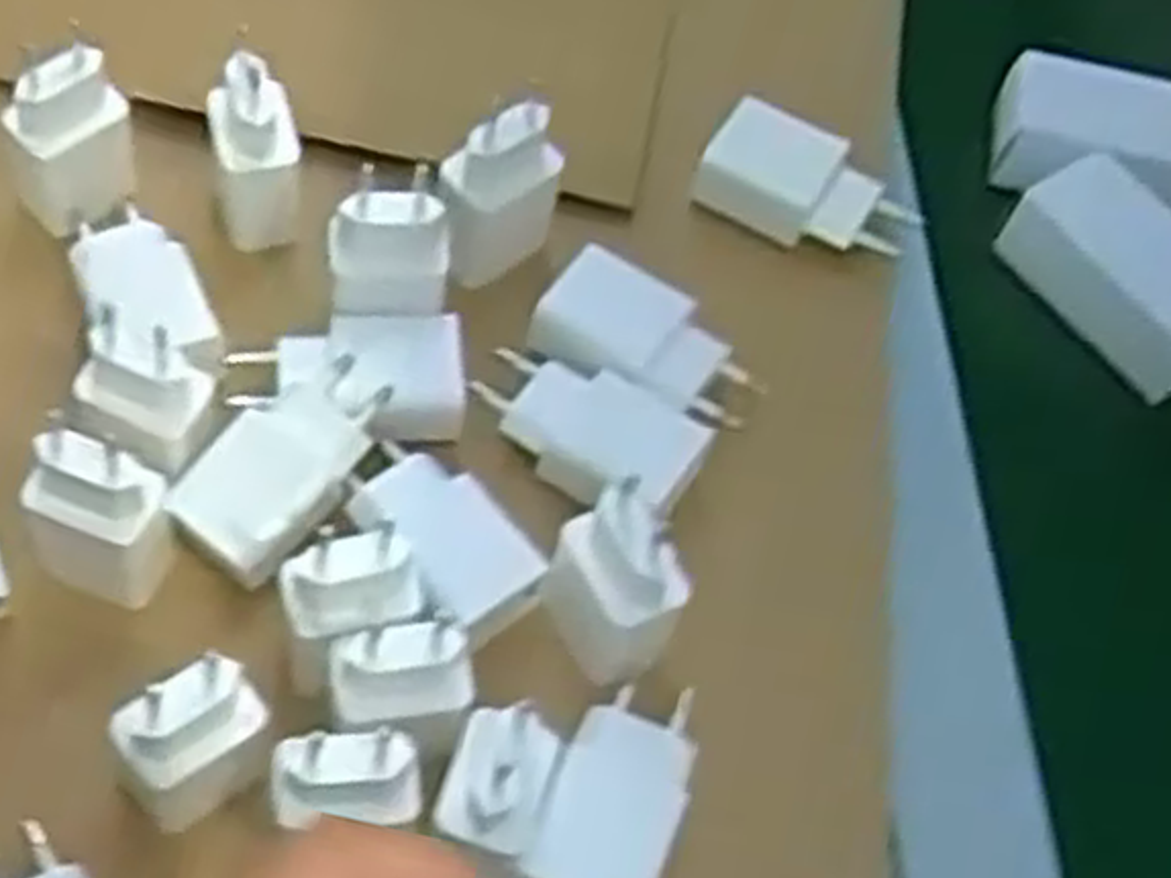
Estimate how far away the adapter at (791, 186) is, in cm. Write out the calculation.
Edges: (718, 127), (918, 224)
True size ~ 8.3 cm
Apparent size = sqrt((918 - 718)**2 + (224 - 127)**2) = 222 px
Focal length ~ 1580 px
Depth = focal length * true size / apparent size = 1580 * 8.3 / 222 = 59.1 cm
